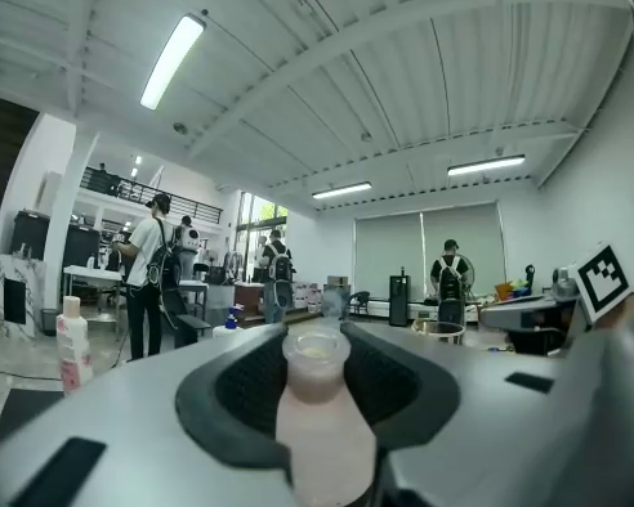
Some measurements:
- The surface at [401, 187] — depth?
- Around 4.00 m.
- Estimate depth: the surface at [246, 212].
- 6.13 m.
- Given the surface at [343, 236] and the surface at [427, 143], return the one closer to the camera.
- Closer: the surface at [427, 143]
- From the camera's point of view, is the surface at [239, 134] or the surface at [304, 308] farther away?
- The surface at [304, 308] is the more distant one.
